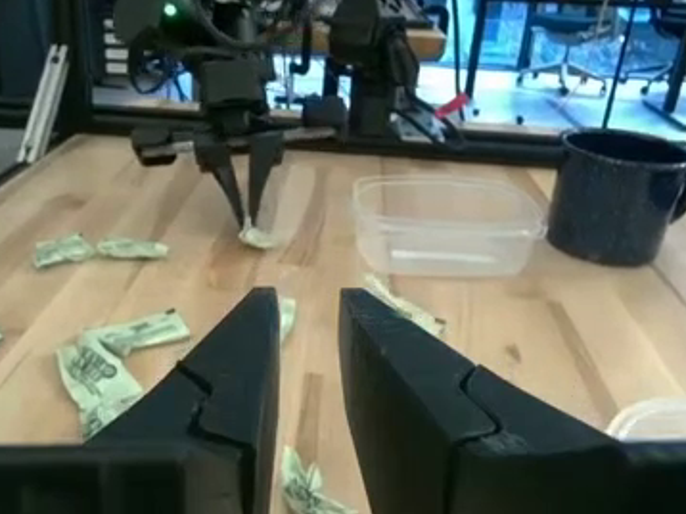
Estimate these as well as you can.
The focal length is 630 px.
Q1. remaining fingertip advance to the black cup?
A1. For the fingertips to be even with the black cup, the arm must advance 34.9 centimeters.

Q2. Which way to the black cup from the tool tip, left or right?
A2. With respect to the fingers, the black cup is located on the right.

